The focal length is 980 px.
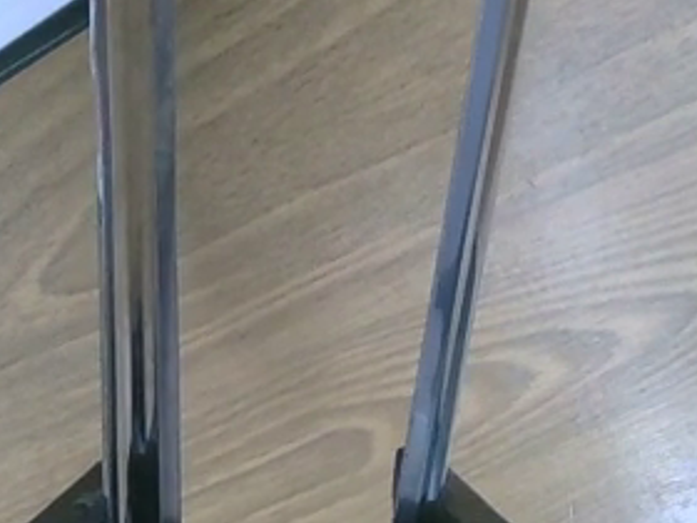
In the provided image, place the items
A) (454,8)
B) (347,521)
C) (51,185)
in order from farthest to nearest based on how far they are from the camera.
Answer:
(347,521)
(51,185)
(454,8)

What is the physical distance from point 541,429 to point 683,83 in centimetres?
8.9

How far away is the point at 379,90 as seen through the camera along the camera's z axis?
0.210 metres

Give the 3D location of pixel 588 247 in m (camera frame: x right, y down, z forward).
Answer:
(0.053, -0.003, 0.223)

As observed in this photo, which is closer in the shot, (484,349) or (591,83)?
(591,83)

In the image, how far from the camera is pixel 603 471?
9.77 inches

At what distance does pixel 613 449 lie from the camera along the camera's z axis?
0.245 metres

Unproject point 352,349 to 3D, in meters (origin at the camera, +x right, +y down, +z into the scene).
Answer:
(0.001, 0.022, 0.237)

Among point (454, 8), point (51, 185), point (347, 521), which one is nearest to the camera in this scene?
point (454, 8)

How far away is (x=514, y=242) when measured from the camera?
0.223 meters

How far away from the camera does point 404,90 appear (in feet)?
0.689

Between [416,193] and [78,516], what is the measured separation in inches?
5.01

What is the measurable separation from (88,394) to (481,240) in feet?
0.355

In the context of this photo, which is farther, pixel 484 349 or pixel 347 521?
pixel 347 521

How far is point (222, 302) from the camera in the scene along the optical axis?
23.4 cm

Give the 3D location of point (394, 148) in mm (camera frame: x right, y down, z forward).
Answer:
(10, -24, 215)

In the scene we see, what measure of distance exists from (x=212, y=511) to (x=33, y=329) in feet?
0.231

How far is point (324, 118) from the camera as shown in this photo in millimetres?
213

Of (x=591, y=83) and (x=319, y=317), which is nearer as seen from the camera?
(x=591, y=83)

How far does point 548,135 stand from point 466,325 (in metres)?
0.048

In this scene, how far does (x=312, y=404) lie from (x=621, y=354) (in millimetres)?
76

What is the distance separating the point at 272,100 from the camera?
21.2 cm

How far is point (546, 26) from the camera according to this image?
203 mm
